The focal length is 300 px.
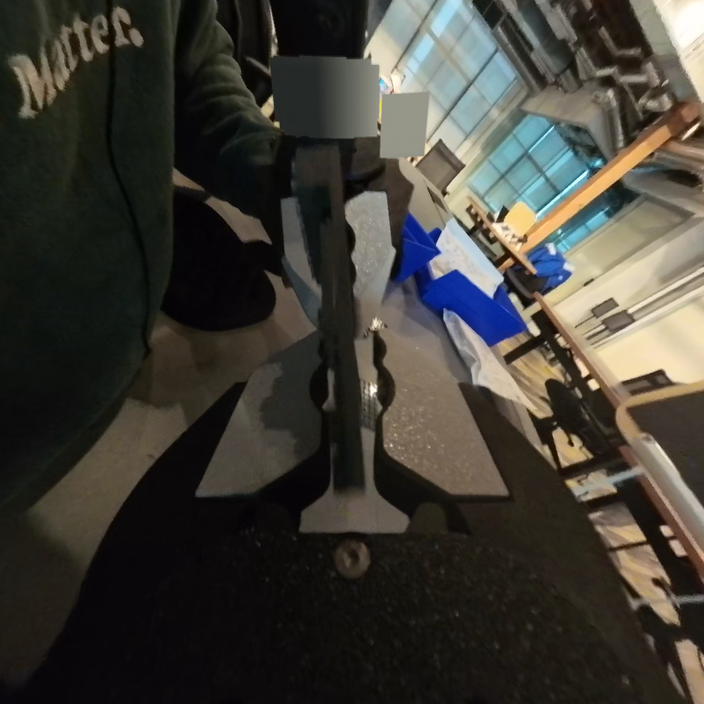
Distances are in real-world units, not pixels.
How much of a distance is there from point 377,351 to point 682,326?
5.794 metres

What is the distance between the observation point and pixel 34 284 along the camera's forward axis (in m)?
0.116

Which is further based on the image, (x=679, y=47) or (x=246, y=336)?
(x=679, y=47)

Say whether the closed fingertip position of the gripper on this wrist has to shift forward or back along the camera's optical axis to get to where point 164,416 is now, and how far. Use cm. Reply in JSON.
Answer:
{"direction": "forward", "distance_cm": 6.7}

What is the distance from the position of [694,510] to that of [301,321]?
0.521 metres

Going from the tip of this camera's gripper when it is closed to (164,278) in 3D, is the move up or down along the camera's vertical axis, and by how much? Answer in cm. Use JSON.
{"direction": "up", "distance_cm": 4.2}

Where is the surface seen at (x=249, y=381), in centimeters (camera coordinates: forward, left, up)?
(9.5, 3.3, -1.0)

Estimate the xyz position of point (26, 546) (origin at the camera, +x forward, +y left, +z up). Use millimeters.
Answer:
(142, 156, -94)

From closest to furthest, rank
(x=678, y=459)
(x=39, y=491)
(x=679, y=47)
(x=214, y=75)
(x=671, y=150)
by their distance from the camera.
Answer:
(x=39, y=491) < (x=214, y=75) < (x=678, y=459) < (x=679, y=47) < (x=671, y=150)

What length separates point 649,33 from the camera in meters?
2.649

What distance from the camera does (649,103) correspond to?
3314mm

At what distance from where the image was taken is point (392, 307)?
1.829 ft

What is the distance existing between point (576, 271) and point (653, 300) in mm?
1082

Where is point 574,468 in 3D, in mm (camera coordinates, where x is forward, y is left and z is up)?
(1780, -1340, -702)

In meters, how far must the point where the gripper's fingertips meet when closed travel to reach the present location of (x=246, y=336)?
0.190

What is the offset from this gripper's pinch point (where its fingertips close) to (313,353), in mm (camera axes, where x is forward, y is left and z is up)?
(-35, 14, -9)

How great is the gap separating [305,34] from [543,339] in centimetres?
270.5

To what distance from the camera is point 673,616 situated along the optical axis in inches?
86.30

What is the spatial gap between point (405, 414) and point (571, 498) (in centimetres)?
4.0

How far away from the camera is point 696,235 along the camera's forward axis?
12.716 ft

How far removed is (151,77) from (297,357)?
157mm

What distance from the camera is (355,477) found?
0.079m

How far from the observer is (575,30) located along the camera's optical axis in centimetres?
372.7

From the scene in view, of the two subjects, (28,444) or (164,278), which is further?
(164,278)

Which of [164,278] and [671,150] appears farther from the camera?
[671,150]

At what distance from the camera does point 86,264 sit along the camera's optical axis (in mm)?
138

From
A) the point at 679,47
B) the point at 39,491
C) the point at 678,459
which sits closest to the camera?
the point at 39,491
